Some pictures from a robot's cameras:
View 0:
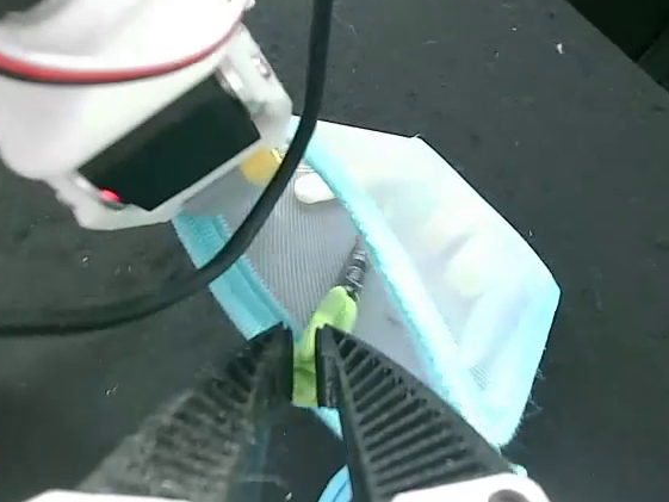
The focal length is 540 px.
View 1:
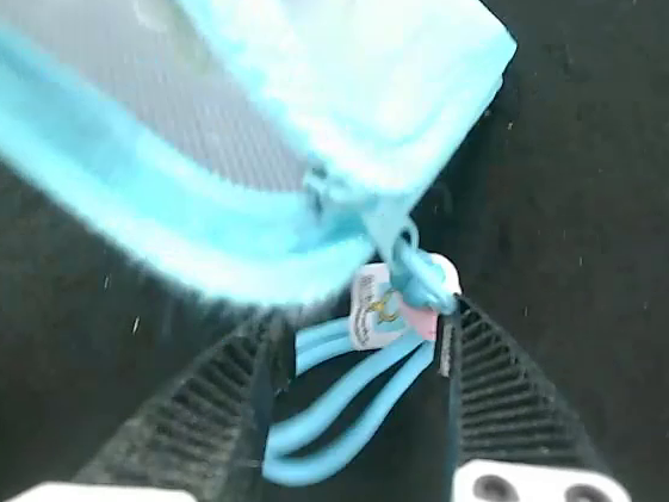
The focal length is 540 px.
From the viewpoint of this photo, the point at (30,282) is 18.6 cm away.
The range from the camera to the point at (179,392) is 10.1 cm.
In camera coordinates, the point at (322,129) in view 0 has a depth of 31.7 cm.
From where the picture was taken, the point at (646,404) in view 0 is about 28.9 cm away.
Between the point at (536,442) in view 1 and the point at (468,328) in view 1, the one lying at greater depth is the point at (468,328) in view 1.
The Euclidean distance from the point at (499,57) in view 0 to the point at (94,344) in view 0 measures 31.4 cm.
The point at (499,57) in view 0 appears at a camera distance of 37.9 cm.
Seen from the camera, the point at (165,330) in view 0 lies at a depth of 25.8 cm.
